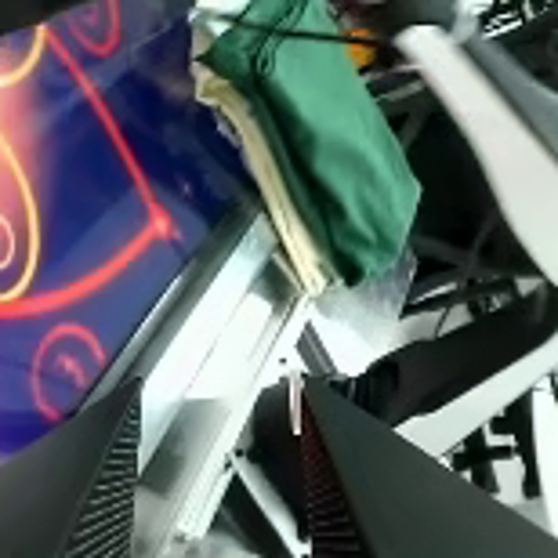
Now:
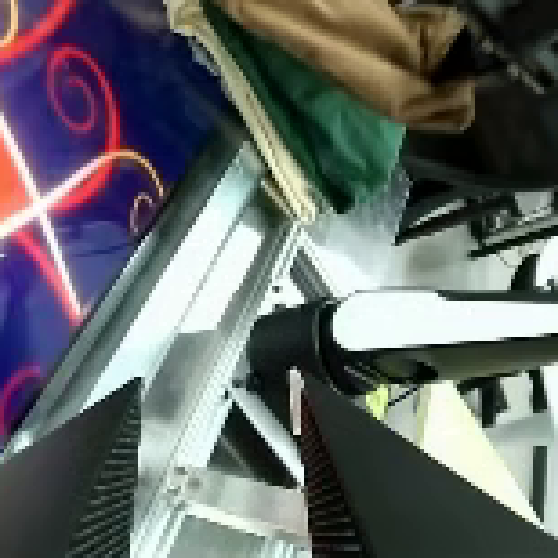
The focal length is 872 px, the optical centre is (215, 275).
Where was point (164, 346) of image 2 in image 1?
[172, 409]
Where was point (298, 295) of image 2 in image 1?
[304, 368]
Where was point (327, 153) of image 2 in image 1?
[340, 225]
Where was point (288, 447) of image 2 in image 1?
[284, 520]
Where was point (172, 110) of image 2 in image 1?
[192, 178]
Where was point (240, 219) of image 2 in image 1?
[251, 290]
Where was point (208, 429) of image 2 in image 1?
[208, 498]
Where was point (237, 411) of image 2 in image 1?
[237, 482]
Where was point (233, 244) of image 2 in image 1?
[243, 314]
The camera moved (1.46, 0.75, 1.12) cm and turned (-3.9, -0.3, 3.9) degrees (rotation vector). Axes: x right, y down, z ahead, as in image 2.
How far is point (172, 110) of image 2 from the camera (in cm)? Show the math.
Match in image 1: (192, 178)
Lens distortion: small
With the camera's turn undone = (192, 178) rotated by (3.9, 0.3, -3.9) degrees = (188, 119)
Disparity in x = 188 − 172 = 16 px
Pixels from centre = 188 − 215 = -27 px
Depth = (focal length × move right − pixels from centre × move ahead) / disparity = (872 × 1.46 − (-27) × 1.12) / 16 = (1273.12 − (-30.24)) / 16 = 1303.36 / 16 = 81.5 cm
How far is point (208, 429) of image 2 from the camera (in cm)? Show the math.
Match in image 1: (208, 498)
Lens distortion: small
With the camera's turn undone = (208, 498) rotated by (3.9, 0.3, -3.9) degrees = (226, 436)
Disparity in x = 226 − 208 = 18 px
Pixels from centre = 226 − 215 = 11 px
Depth = (focal length × move right − pixels from centre × move ahead) / disparity = (872 × 1.46 − 11 × 1.12) / 18 = (1273.12 − 12.32) / 18 = 1260.8 / 18 = 70.0 cm
